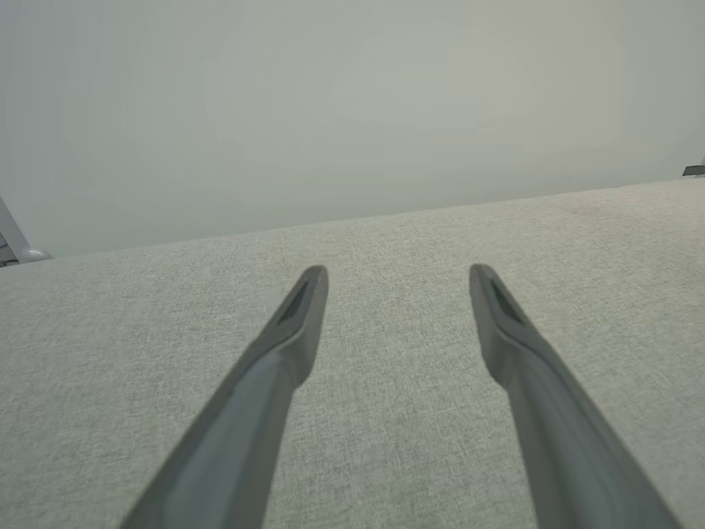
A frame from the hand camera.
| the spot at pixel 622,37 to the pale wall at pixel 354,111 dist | 0.41 m |
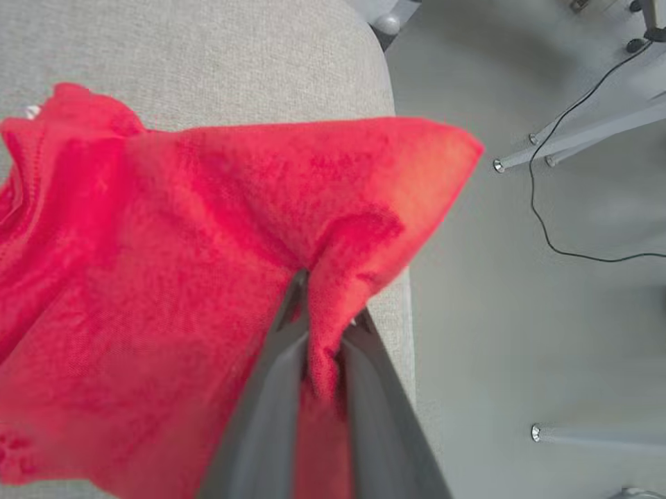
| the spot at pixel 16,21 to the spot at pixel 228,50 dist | 0.13 m |
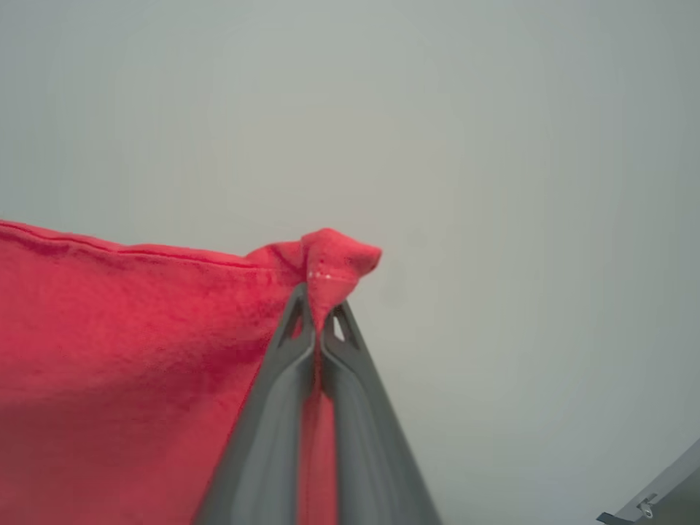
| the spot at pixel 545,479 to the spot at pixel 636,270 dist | 0.32 m |
